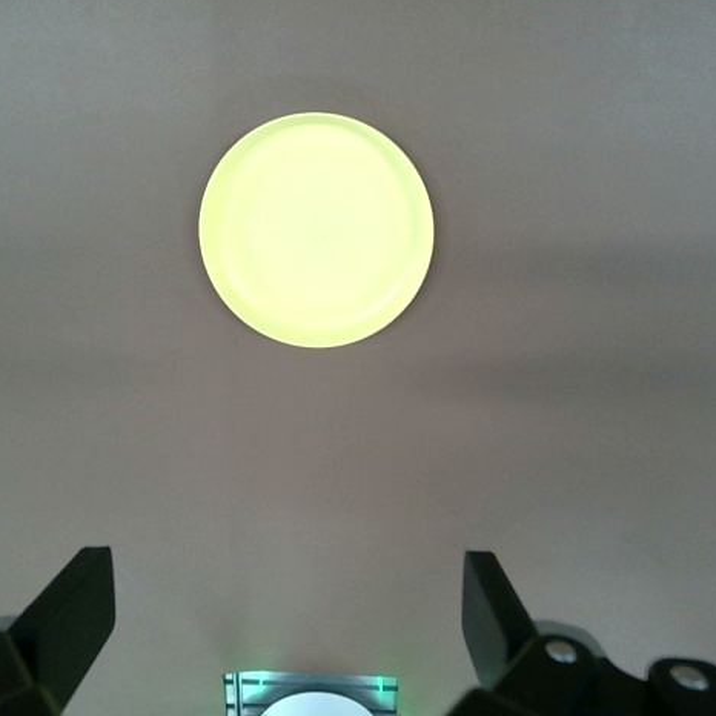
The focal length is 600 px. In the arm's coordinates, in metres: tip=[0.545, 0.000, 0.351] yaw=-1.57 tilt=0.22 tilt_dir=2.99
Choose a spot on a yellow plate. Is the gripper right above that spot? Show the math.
Yellow plate: pixel (315, 208)
Spot straight below the gripper: (330, 282)
Error right in the picture: about -0.011 m
Error up in the picture: about 0.061 m
Picture right, in the arm's axes = (cos(yaw), sin(yaw)) = (cos(-1.57), sin(-1.57)) = (0.001, -1.000)
Picture up, in the arm's axes = (-sin(yaw), cos(yaw)) = (1.000, 0.001)
Move = error right * picture right + error up * picture up = -0.011 * (0.001, -1.000) + 0.061 * (1.000, 0.001) = (0.061, 0.011) m
Target = tip + move = (0.545, 0.000) + (0.061, 0.011) = (0.606, 0.011) m
Length of the move = sqrt(0.061^2 + 0.011^2) = 0.062 m
Lined up (within 0.02 m)? 0.062 >= 0.02, so no
